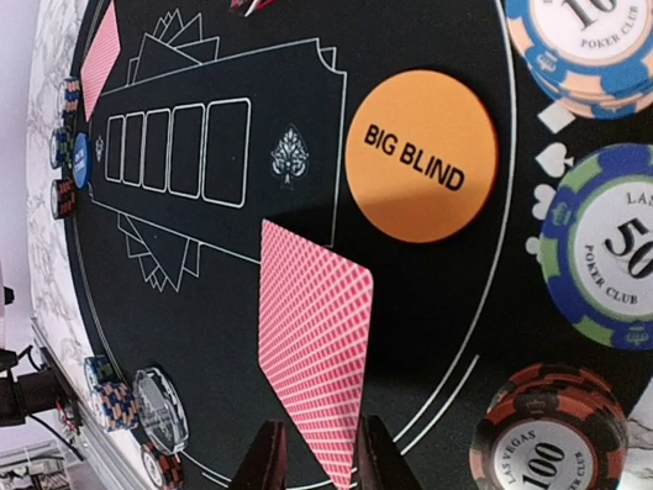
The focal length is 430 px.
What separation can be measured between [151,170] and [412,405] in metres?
0.191

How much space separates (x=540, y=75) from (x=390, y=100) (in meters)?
0.048

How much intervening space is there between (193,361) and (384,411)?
124 millimetres

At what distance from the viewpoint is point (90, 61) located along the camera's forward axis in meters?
0.309

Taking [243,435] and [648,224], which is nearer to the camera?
[648,224]

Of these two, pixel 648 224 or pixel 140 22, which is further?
pixel 140 22

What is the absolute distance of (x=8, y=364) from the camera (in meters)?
0.281

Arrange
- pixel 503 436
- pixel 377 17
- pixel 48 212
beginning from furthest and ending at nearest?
pixel 48 212 → pixel 377 17 → pixel 503 436

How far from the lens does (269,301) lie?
15.6cm

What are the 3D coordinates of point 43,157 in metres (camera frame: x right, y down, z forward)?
(-0.377, -0.113, 0.473)

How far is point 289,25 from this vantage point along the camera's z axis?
147 millimetres

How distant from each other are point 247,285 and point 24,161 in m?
0.692

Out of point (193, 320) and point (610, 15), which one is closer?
point (610, 15)

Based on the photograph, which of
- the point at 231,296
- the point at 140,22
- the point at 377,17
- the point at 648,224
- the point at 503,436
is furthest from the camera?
the point at 140,22

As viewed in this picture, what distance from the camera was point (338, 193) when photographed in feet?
0.459

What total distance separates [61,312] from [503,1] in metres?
0.546

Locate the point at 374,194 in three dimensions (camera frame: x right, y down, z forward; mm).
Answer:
(14, -15, 126)

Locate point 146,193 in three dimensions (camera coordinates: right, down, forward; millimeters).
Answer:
(-108, -30, 238)

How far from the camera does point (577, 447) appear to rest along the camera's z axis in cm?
7.8

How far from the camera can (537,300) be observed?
10.0 cm

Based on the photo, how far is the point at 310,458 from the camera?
0.536 feet

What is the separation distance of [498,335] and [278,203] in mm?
93

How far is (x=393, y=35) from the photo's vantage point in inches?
4.67
